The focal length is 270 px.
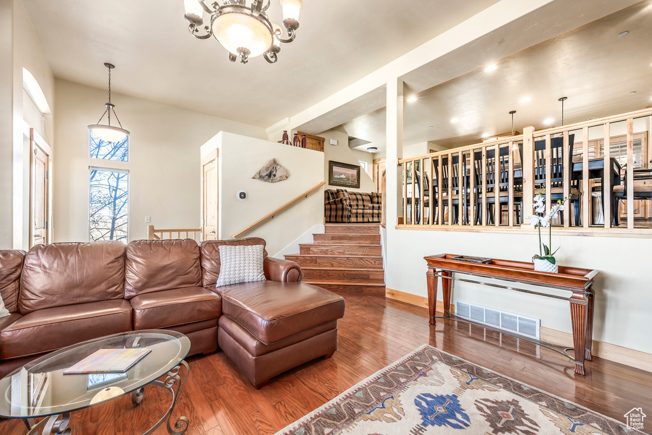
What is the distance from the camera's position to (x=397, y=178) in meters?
3.69

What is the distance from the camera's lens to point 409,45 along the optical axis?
11.1ft

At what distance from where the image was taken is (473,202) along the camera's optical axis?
3.08 metres

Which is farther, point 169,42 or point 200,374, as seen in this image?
point 169,42

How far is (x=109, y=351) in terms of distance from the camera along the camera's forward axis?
140 centimetres

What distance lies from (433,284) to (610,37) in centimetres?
355

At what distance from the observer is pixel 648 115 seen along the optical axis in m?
2.07

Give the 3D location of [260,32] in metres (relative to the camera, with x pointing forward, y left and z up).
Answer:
(1.76, 0.43, 1.21)

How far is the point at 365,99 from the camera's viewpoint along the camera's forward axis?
437 centimetres

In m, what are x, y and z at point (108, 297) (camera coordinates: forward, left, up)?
(2.19, 1.77, -0.65)

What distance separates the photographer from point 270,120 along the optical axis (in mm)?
6086

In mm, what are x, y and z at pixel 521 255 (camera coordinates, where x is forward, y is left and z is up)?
(2570, -1861, -358)

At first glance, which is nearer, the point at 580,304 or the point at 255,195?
the point at 580,304

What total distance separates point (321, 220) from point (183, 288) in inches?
122

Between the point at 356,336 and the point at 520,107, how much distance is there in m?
5.46

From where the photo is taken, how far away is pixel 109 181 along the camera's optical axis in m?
4.65

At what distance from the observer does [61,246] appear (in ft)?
7.19

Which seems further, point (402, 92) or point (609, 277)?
point (402, 92)

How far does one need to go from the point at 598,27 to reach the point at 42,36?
6376mm

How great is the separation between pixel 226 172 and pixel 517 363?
13.0 ft

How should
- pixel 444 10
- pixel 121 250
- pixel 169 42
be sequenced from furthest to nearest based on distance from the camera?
pixel 169 42, pixel 444 10, pixel 121 250

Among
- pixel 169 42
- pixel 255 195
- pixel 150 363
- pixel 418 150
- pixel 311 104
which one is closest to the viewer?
pixel 150 363

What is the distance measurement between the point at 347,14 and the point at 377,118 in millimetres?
2995
